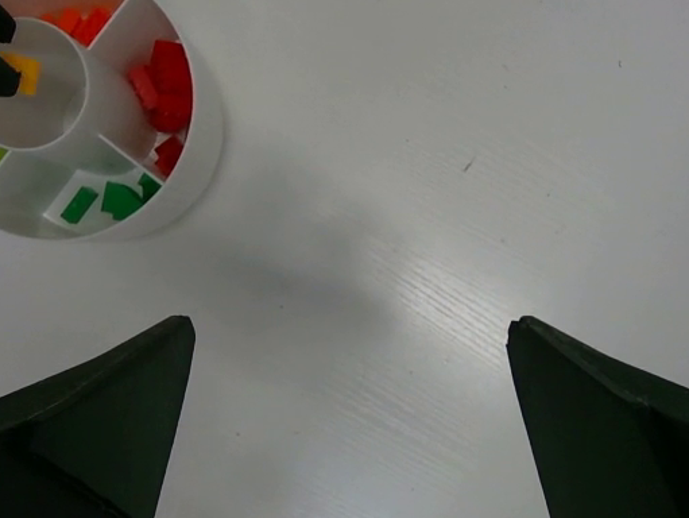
The distance between the lens and pixel (560,371) is 11.2 centimeters.
Between pixel (522,258) and pixel (188,113), the nearer to the camera turns out to be pixel (188,113).
Looking through the camera, pixel (459,24) is about 36.2 centimeters away.
In the real scene, pixel (425,297) and pixel (236,208) are separated by 14.4 centimeters, point to point.
In this image, the depth of pixel (113,93) is roughly 27.6 centimeters.
From the viewpoint of this photo, pixel (425,297) is 36.9 centimeters away.
Measured from the camera, pixel (236,208) is 36.6 centimeters away.
As the crow flies, pixel (113,93) to pixel (188,113) is 4.5 centimeters.
